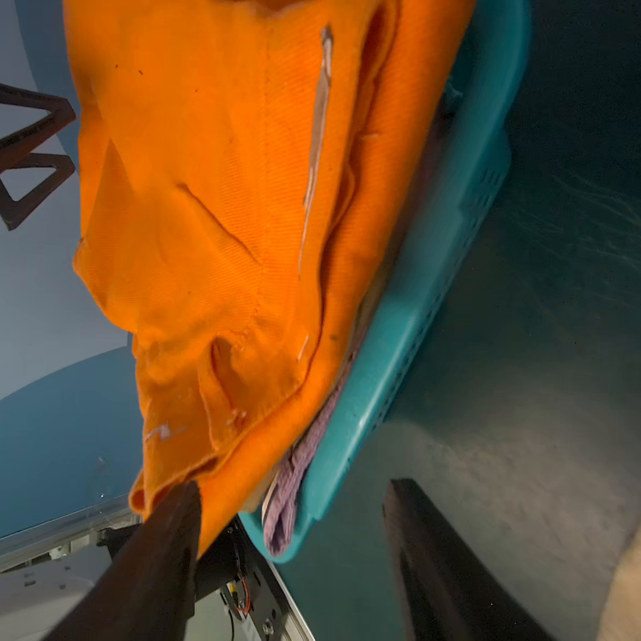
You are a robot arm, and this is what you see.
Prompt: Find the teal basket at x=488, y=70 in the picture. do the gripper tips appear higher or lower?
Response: lower

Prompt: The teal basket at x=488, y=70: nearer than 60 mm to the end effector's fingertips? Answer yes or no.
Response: no

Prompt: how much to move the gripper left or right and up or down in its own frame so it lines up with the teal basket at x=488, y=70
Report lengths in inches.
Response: right: 2.0 in, then up: 3.9 in

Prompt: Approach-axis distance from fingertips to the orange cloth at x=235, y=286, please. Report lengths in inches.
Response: 4.0 in

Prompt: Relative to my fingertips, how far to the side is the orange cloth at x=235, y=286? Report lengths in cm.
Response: left: 2.8 cm

